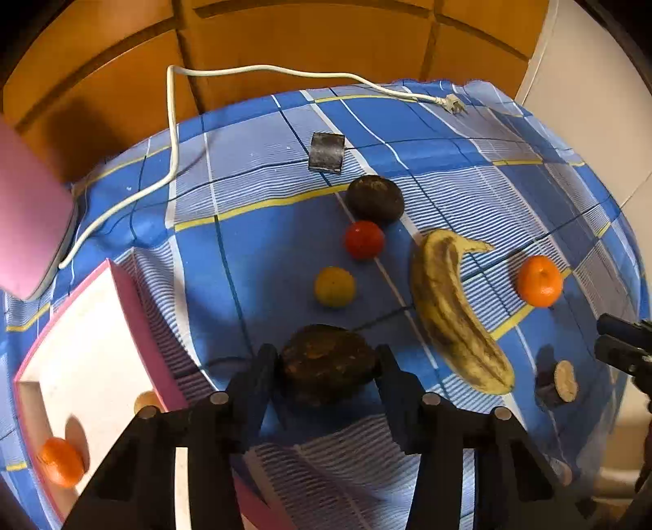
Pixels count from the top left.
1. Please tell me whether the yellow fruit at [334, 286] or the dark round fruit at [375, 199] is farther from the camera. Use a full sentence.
Given the yellow fruit at [334, 286] and the dark round fruit at [375, 199], the farther one from the lens is the dark round fruit.
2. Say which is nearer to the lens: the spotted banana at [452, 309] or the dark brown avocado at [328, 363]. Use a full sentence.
Of the two, the spotted banana at [452, 309] and the dark brown avocado at [328, 363], the one nearest the camera is the dark brown avocado.
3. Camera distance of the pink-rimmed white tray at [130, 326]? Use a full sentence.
Relative to the camera, the pink-rimmed white tray at [130, 326] sits at a depth of 10.5 cm.
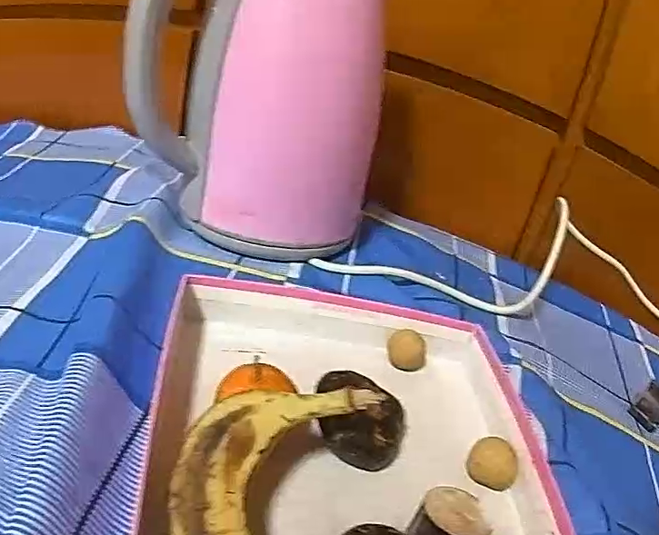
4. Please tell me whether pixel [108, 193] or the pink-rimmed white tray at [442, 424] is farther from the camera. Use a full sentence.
Given pixel [108, 193] and the pink-rimmed white tray at [442, 424], the farther one from the lens is pixel [108, 193].
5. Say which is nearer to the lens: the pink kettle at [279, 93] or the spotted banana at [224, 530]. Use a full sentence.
Of the two, the pink kettle at [279, 93] and the spotted banana at [224, 530], the one nearest the camera is the spotted banana.
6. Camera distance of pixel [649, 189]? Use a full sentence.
Relative to the camera, pixel [649, 189] sits at a depth of 53.4 cm.
